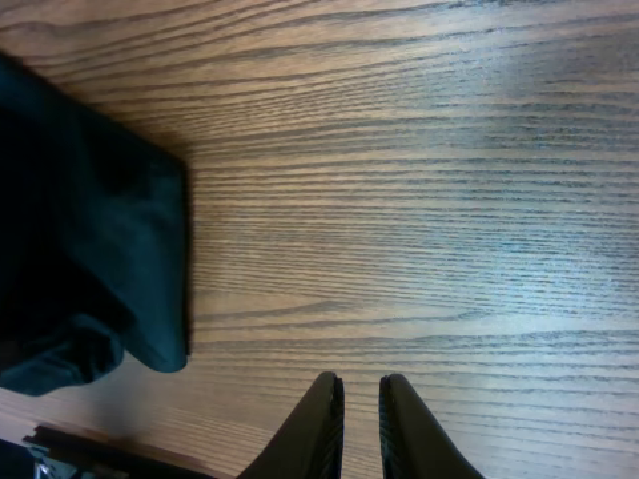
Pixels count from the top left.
(1) remaining gripper advance to the black garment at (63, 192)? In millimeters, please. Format: JSON
Solution: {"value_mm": 136}
(2) How far to the left or right of where the gripper is pointing is the black garment at (63, 192)? In millimeters, please. Format: JSON Positive means right.
Solution: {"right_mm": -153}
